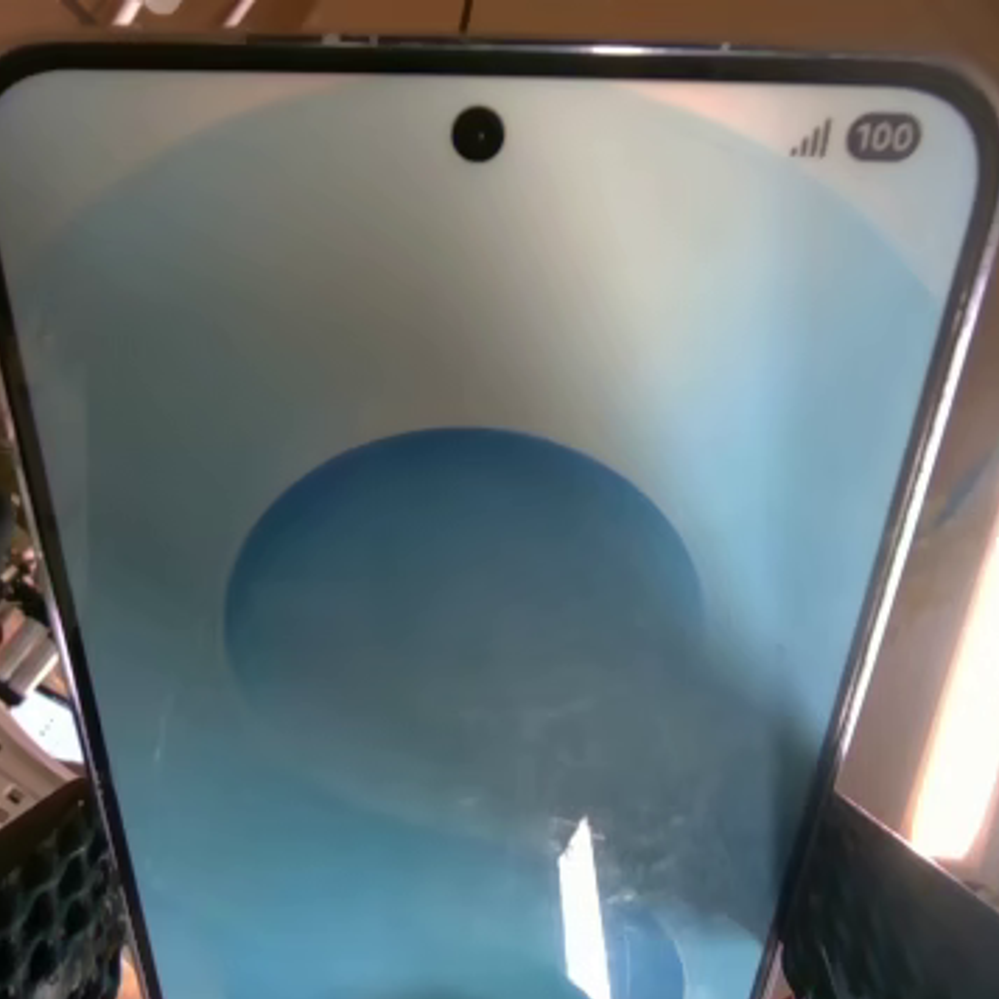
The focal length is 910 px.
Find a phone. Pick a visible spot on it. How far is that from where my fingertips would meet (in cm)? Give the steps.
Where the fingertips would meet: at (451, 828), depth ~ 9.5 cm
Phone: at (479, 320), depth ~ 6.9 cm
Ahead = object depth - fingertip depth = 6.9 - 9.5 = -2.6 cm
Right of the fingertips ~ 0.2 cm
Down from the fingertips ~ -4.8 cm
Distance = sqrt(ahead**2 + right**2 + down**2) = sqrt((-2.6)**2 + 0.2**2 + (-4.8)**2) = 5.5 cm
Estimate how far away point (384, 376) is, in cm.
7.1
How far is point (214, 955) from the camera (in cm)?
9.5
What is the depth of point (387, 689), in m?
0.083
